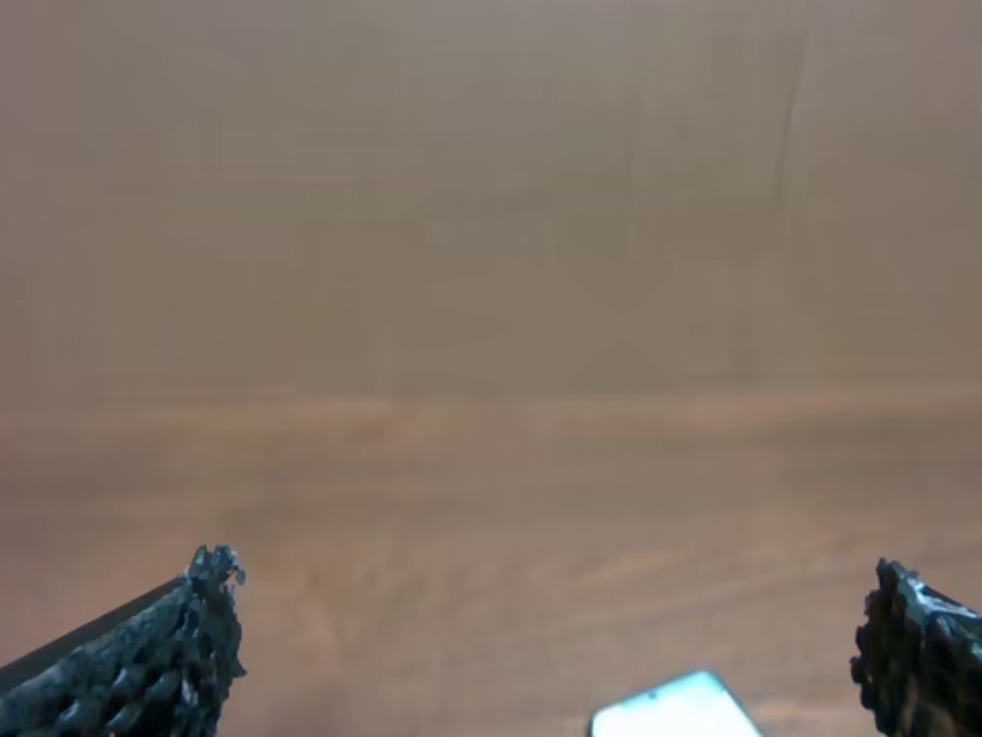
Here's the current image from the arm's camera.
Move the jaws to point at the phone: how far each way?
A: 68 mm left, then 231 mm up B: 68 mm right, then 231 mm up C: 68 mm right, then 231 mm down D: 68 mm left, then 231 mm down
Answer: C
How far must the end effector move forward until its tips are level with the phone?
A: 51 mm B: 90 mm C: 157 mm
Answer: C
